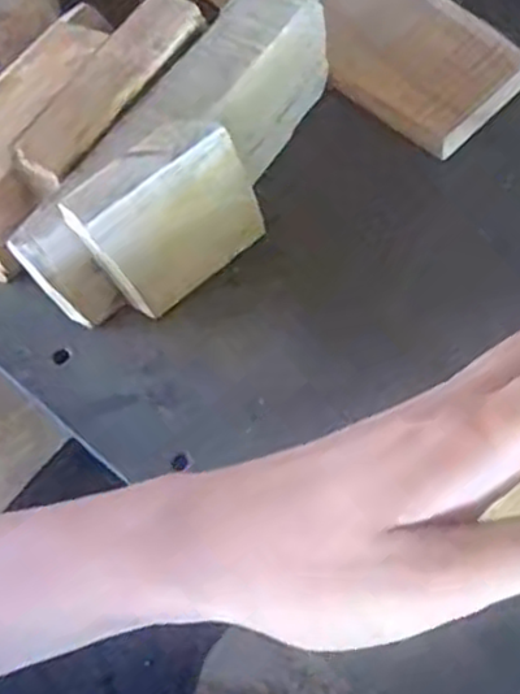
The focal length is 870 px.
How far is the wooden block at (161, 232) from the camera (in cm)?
33.5
